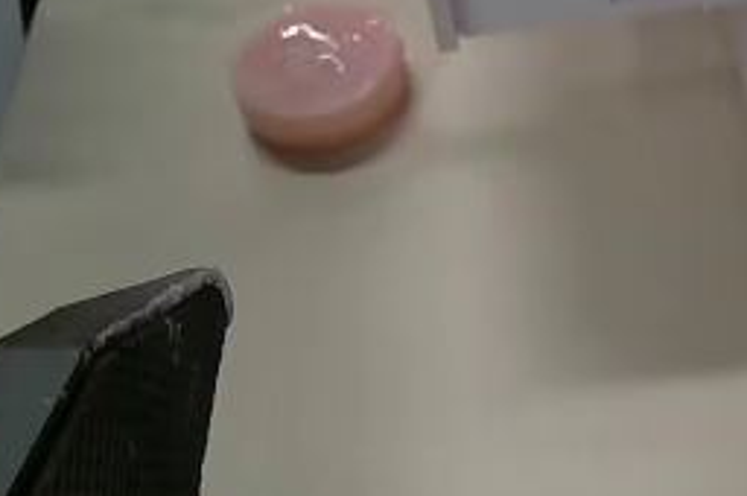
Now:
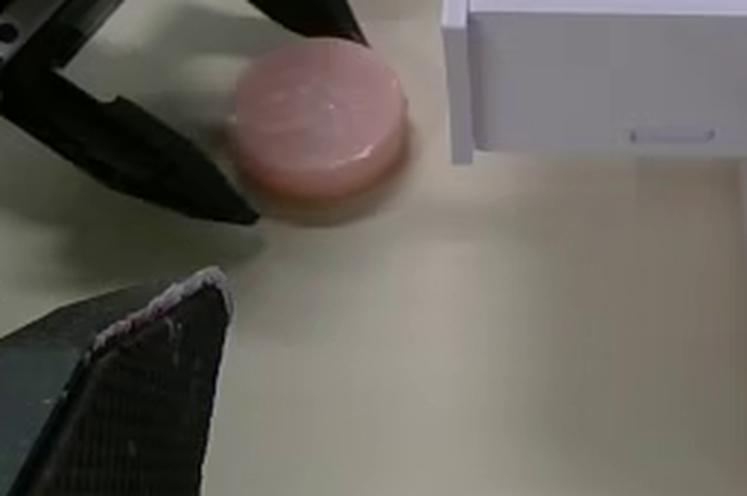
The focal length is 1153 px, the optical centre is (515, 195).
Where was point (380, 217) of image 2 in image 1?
[387, 158]
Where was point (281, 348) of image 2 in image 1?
[305, 285]
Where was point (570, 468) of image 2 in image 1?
[602, 352]
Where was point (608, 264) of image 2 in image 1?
[618, 164]
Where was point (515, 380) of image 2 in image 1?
[538, 281]
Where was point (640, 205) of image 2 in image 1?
[643, 108]
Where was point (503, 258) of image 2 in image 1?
[513, 174]
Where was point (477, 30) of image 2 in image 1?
out of view
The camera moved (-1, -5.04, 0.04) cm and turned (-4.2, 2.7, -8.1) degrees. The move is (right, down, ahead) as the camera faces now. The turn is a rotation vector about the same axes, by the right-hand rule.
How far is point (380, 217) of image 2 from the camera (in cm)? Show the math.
In image 1: (387, 158)
Lens distortion: small
Corrected for the turn = (387, 158) rotated by (4.2, -2.7, 8.1) degrees = (344, 51)
Shift in y = 51 - 217 = -166 px
Pixels from centre = 51 - 195 = -144 px
Depth = (focal length * move down - pixels from centre * move ahead) / shift = (1153 * (-5.04) - (-144) * 0.04) / (-166) = (-5811.12 - (-5.76)) / (-166) = -5805.36 / (-166) = 35.0 cm
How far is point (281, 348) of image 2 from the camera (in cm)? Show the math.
In image 1: (305, 285)
Lens distortion: small
Corrected for the turn = (305, 285) rotated by (4.2, -2.7, 8.1) degrees = (244, 166)
Shift in y = 166 - 348 = -182 px
Pixels from centre = 166 - 195 = -29 px
Depth = (focal length * move down - pixels from centre * move ahead) / shift = (1153 * (-5.04) - (-29) * 0.04) / (-182) = (-5811.12 - (-1.16)) / (-182) = -5809.96 / (-182) = 31.9 cm
